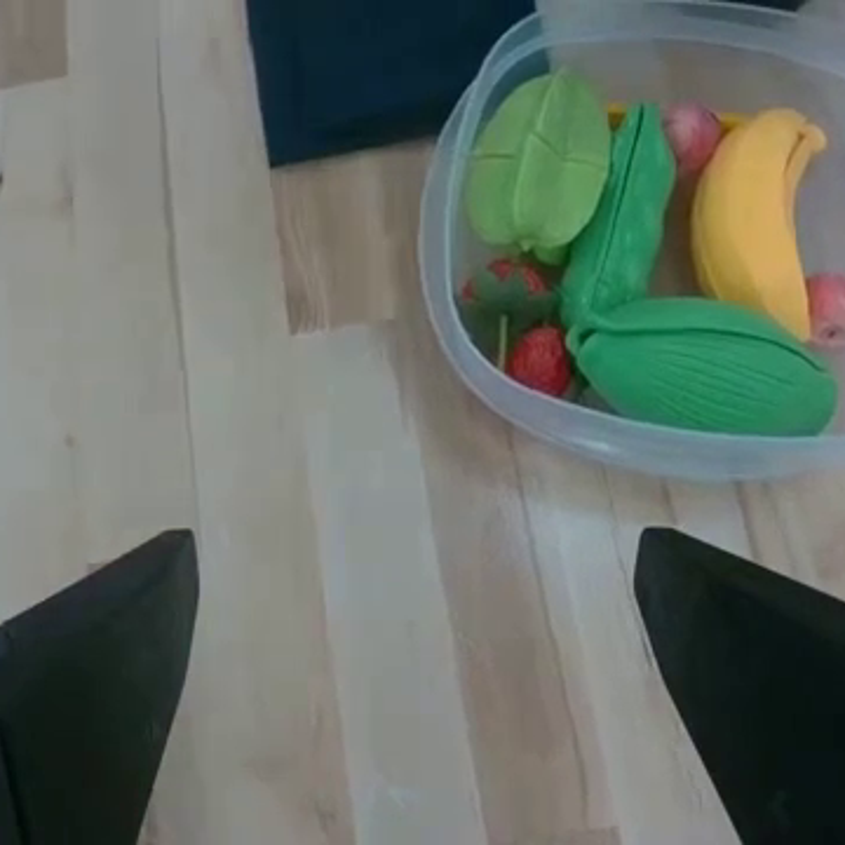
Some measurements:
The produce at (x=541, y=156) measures 5 cm across.
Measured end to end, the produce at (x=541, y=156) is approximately 7 cm.
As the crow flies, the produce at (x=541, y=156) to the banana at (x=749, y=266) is 8 cm.
